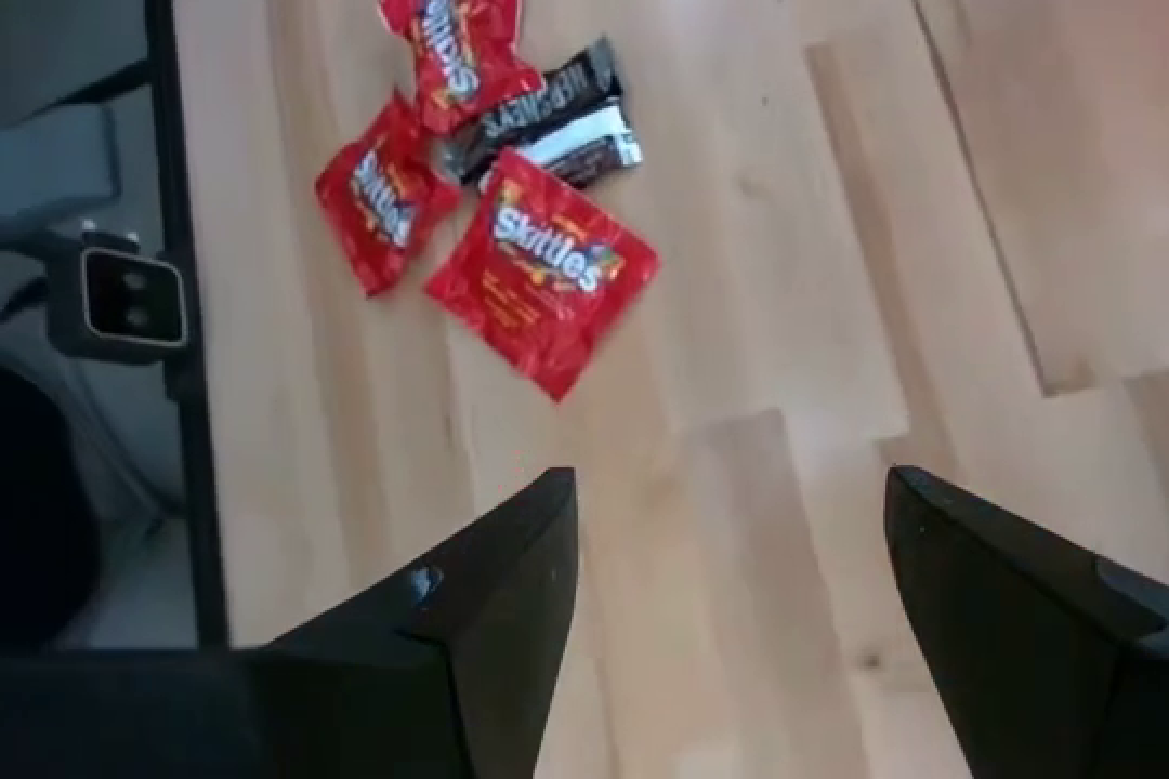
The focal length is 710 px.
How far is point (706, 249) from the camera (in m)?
0.28
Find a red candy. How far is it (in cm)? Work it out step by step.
Position in the image: (546, 271)
Opposite edges: (486, 338), (588, 200)
Apparent size = sqrt((588 - 486)^2 + (338 - 200)^2) = 172 px
True size ≈ 7.1 cm
Distance from the camera = focal length * true size / apparent size = 710 * 7.1 / 172 = 29.3 cm
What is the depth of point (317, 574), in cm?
31.3
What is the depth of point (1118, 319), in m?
0.23
